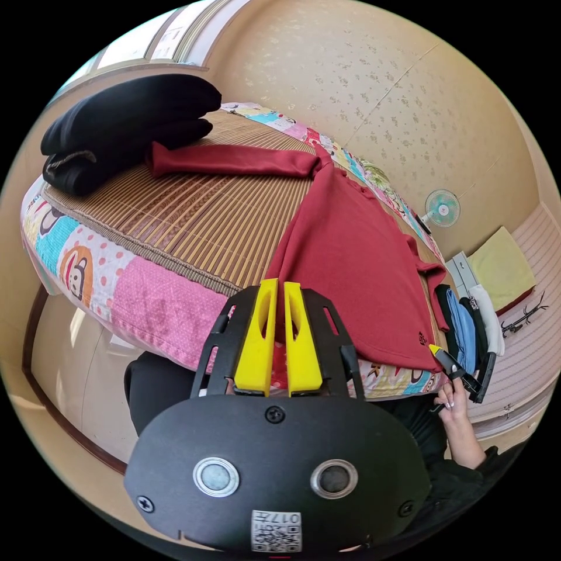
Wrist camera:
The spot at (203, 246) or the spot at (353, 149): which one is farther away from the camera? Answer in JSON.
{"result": "spot at (353, 149)"}
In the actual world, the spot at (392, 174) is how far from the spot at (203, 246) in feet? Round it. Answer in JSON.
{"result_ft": 7}
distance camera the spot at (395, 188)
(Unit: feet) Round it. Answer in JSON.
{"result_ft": 5}
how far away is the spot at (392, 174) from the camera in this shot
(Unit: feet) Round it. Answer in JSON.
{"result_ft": 4}
